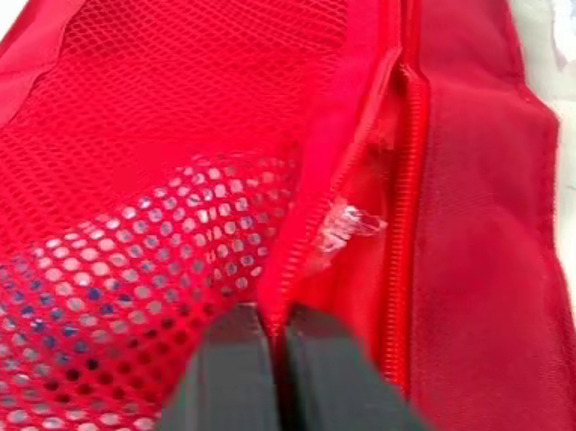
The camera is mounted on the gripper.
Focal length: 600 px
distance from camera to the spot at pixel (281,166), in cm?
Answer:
13.3 cm
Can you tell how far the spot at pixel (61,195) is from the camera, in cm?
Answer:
13.6 cm
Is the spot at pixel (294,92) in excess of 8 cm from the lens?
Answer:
Yes
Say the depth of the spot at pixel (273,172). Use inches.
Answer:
5.1 in
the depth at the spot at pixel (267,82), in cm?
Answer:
16.8 cm
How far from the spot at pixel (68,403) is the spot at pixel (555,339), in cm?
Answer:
9.6 cm
